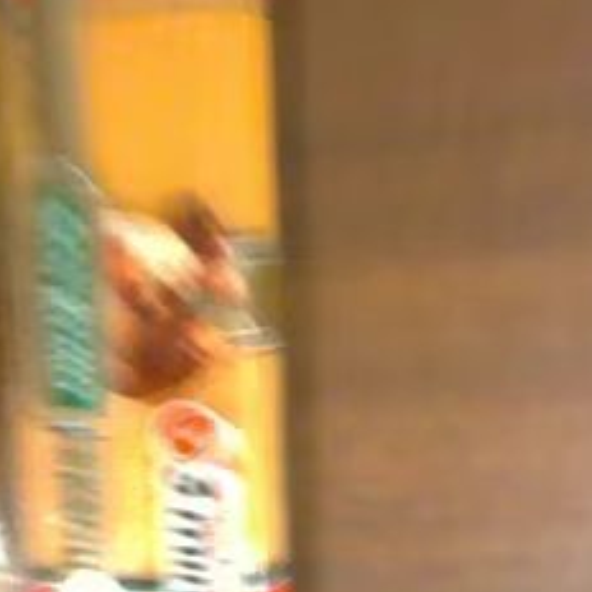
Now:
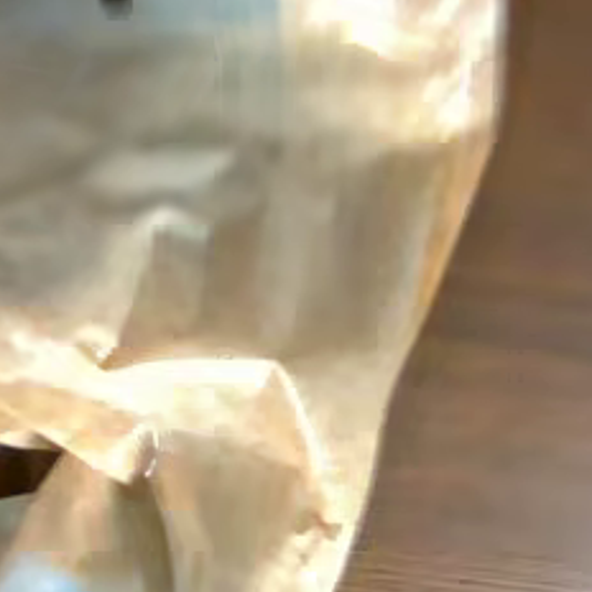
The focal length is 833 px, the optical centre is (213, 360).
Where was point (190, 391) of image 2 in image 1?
out of view
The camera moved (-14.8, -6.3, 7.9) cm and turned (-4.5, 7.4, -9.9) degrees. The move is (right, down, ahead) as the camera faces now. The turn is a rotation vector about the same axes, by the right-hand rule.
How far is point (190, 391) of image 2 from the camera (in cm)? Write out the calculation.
In image 1: out of view, so can't triangulate
Estimated depth ≈ 15.3 cm
